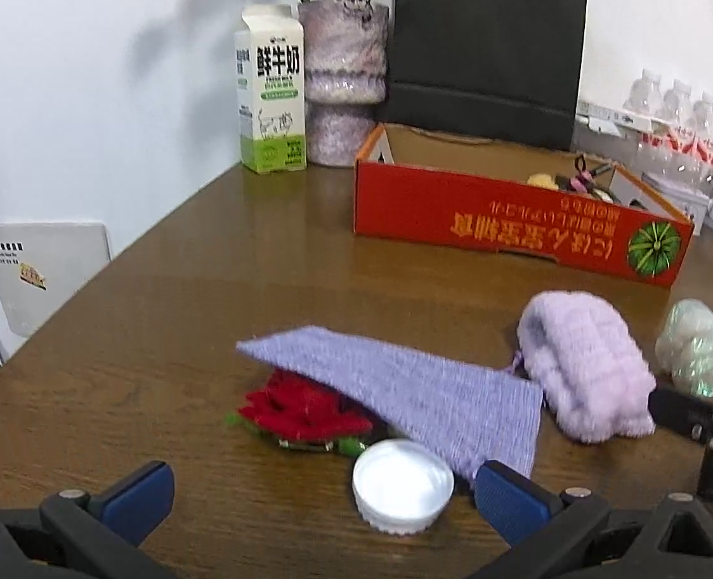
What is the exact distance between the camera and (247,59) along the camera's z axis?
53.9 centimetres

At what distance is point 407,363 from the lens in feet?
0.775

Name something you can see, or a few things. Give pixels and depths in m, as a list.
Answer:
- brown worktop (150, 331): 0.283 m
- flat purple cloth (404, 395): 0.197 m
- red flower (302, 411): 0.182 m
- fluffy pink towel (585, 379): 0.217 m
- white lid (402, 487): 0.170 m
- shiny plastic ball (705, 347): 0.227 m

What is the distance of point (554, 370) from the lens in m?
0.238

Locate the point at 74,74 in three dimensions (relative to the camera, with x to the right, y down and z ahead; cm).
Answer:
(-52.1, -43.0, 71.9)

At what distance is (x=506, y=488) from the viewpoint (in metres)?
0.112

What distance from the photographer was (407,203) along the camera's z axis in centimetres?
40.5

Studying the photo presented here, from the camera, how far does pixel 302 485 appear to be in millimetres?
189

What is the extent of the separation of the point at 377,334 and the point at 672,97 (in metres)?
0.682

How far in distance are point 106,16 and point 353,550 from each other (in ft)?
2.957

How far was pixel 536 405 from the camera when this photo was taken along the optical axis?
226 millimetres

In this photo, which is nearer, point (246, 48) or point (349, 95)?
point (246, 48)

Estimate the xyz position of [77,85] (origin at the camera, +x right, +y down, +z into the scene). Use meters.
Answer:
(-0.516, -0.408, 0.729)

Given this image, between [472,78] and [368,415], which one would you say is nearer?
[368,415]

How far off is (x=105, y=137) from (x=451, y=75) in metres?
0.629

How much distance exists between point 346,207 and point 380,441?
0.338 meters

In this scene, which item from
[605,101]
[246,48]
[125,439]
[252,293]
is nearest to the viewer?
[125,439]

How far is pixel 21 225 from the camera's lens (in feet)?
2.881
